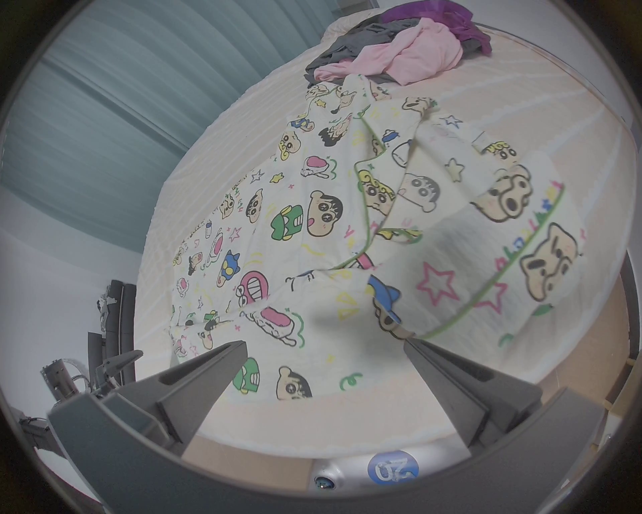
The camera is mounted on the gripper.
Question: For my depth test, please say which of the spot at (231, 234) and the spot at (353, 269) is the farther object.
Answer: the spot at (231, 234)

Question: Is the spot at (397, 391) or is the spot at (293, 300) the farther one from the camera?
Answer: the spot at (293, 300)

Question: How far away does the spot at (408, 183) sit from the point where this was shot?
Answer: about 15.3 cm

Question: Is the spot at (212, 188) out past 85 cm from the camera?
Answer: no

